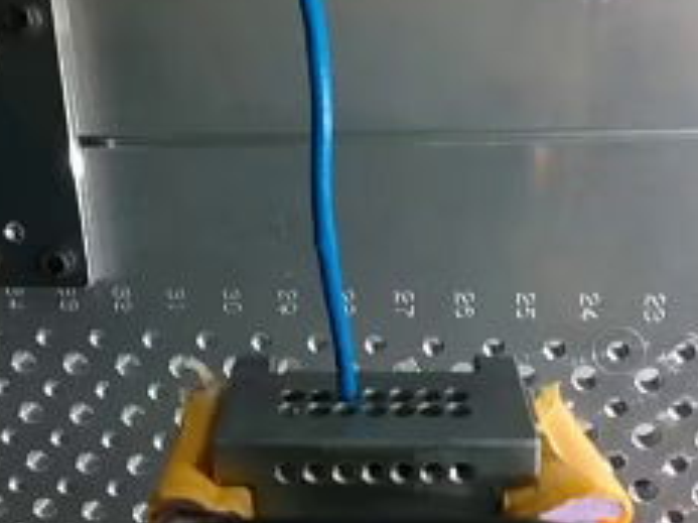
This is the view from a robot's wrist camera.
estimated depth of the black bolted plate at (1, 134): 31 cm
3D distance between the black bolted plate at (1, 134) and the point at (185, 188): 6 cm
camera-to-point at (633, 394) distance: 30 cm
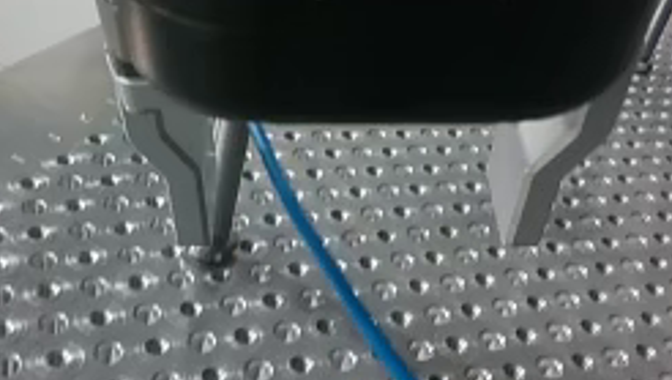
estimated depth of the thin upright post at (230, 181): 27 cm
3D distance between the point at (208, 348) and the thin upright post at (230, 181): 5 cm
camera-to-point at (394, 241) distance: 32 cm
